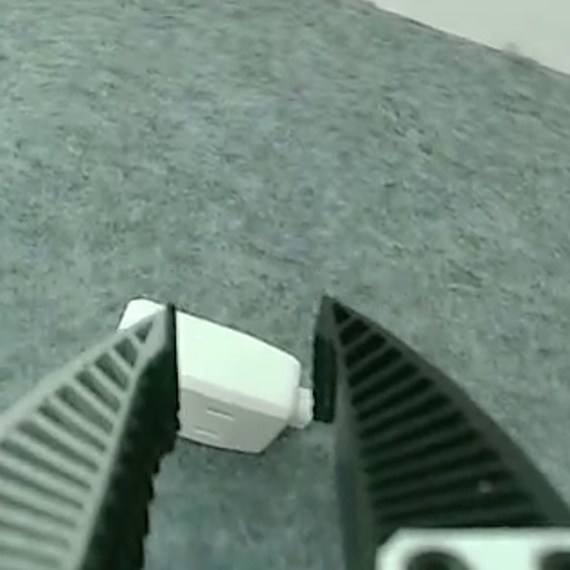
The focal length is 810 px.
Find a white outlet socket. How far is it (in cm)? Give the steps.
Pixel: (220, 387)
Edge pixels: (243, 333), (243, 452)
Apparent span = 452 - 333 = 119 px
Real span: about 3.3 cm
Depth = focal length * real span / apparent span = 810 * 3.3 / 119 = 22.5 cm
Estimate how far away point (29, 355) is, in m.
0.228
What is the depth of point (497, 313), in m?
0.292
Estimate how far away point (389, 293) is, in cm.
28.3
